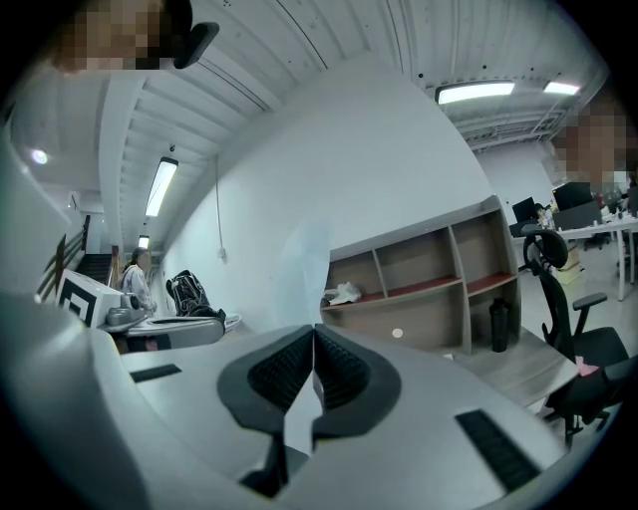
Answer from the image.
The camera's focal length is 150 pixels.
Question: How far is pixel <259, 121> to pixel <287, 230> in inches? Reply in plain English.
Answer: They're about 48.7 inches apart.

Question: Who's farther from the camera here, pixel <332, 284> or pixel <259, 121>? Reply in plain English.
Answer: Pixel <259, 121> is further away.

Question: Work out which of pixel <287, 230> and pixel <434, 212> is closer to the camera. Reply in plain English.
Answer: It's pixel <434, 212>.

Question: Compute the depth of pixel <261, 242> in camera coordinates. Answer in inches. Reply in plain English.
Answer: Looks like 42.5 inches.

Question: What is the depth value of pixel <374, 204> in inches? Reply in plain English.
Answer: I'd estimate 27.9 inches.

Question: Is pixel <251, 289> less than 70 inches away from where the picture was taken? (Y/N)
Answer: Y

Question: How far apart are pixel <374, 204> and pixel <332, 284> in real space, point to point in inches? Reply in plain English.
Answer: They're about 18.6 inches apart.

